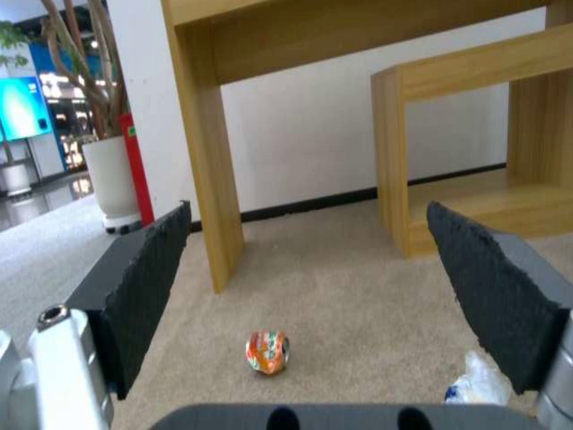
Q: Does point (31, 234) sit beyond the 1800mm mark from the camera? Reply YES or NO.
A: YES
Q: i need the depth for the orange crumpled wrapper @ (268, 351)
A: Around 644mm.
Q: quick q: point (159, 188) under 3000mm from the cam? Reply YES or NO.
A: YES
Q: Work out how much farther point (432, 87) lies from the camera than point (158, 374) does.
A: 122mm more distance.
Q: Relative to the camera, is point (430, 322) farther off than point (384, 133)? Reply YES or NO.
A: NO
Q: Depth of point (354, 66) from the viewer?
A: Close to 1400mm.
Q: Not the pixel distance, the real one: how far is the orange crumpled wrapper @ (268, 351) from point (432, 87)?
A: Around 722mm.
